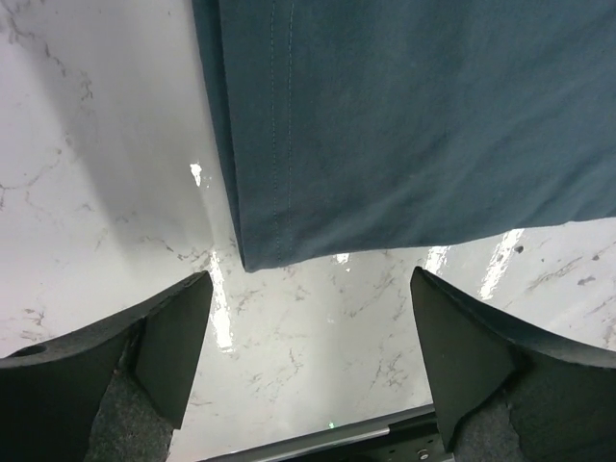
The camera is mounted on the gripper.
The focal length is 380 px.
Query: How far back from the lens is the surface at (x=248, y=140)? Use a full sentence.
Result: In this image, the depth of the surface at (x=248, y=140) is roughly 5.3 inches.
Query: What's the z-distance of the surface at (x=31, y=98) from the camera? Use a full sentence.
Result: The surface at (x=31, y=98) is at a depth of 4.5 inches.
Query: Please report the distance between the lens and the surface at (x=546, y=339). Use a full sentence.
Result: Relative to the camera, the surface at (x=546, y=339) sits at a depth of 3.2 inches.
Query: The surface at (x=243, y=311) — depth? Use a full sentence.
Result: The range from the camera to the surface at (x=243, y=311) is 7.8 inches.
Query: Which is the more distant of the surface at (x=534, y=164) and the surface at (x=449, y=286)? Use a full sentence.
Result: Of the surface at (x=534, y=164) and the surface at (x=449, y=286), the one farther from the camera is the surface at (x=534, y=164).
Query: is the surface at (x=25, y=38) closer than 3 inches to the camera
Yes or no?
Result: No.
